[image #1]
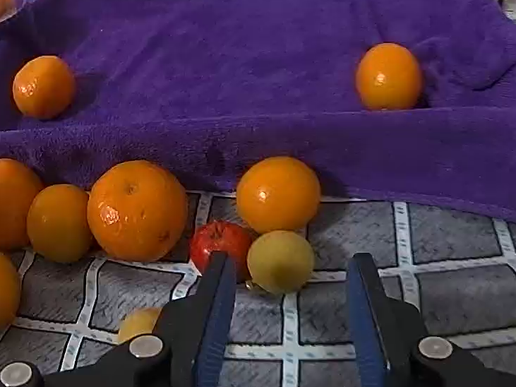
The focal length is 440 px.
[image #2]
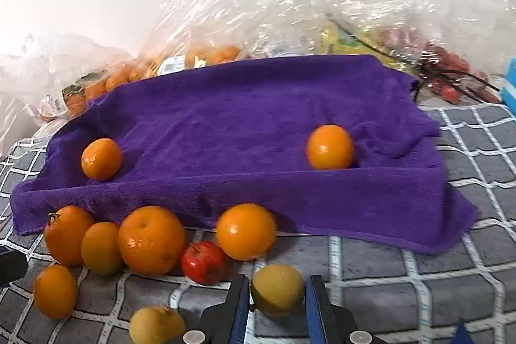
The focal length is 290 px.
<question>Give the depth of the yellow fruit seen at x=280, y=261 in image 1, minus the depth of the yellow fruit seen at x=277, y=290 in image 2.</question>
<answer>3.5 cm.</answer>
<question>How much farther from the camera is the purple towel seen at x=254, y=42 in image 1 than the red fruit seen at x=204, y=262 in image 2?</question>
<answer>12.0 cm.</answer>
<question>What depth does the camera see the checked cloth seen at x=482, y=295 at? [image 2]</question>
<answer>11.2 cm.</answer>
